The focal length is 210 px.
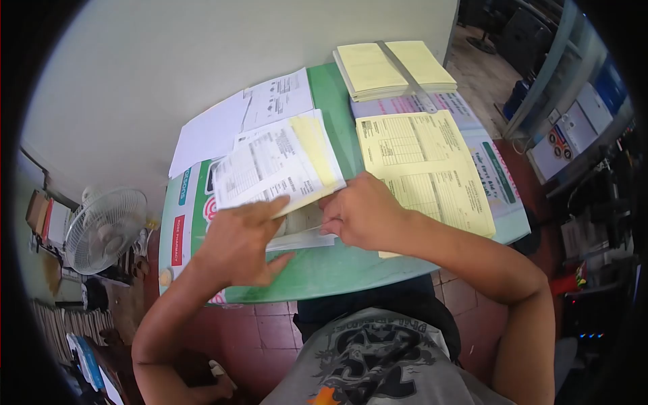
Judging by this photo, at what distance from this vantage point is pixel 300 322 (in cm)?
48.7

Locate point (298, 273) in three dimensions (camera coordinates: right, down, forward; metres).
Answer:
(-0.052, 0.112, 0.329)

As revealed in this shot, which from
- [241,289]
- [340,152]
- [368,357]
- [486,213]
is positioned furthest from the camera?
[340,152]

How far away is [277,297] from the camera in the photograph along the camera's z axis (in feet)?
1.052

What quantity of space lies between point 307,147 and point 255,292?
28.7 centimetres

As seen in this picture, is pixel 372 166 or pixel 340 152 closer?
pixel 372 166

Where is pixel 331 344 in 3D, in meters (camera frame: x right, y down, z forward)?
(0.002, 0.238, 0.299)

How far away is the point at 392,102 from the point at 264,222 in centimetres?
40.1

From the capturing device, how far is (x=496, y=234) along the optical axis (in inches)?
11.02

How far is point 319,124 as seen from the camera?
40.1 cm

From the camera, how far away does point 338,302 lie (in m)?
0.451

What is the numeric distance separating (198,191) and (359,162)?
386mm

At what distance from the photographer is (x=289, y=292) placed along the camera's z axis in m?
0.320

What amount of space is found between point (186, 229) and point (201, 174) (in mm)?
149

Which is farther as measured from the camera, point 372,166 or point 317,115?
point 317,115

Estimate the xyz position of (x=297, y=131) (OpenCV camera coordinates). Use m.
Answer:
(-0.068, -0.153, 0.404)

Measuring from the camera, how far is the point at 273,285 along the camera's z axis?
12.94 inches

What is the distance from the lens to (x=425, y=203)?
1.041 feet

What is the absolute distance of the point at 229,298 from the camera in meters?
0.328

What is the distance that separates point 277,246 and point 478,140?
0.474 m

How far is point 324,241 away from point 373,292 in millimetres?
198

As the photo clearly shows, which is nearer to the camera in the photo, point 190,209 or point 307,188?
point 307,188

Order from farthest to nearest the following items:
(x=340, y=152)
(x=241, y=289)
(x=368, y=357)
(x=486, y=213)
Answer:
(x=340, y=152) > (x=241, y=289) > (x=486, y=213) > (x=368, y=357)
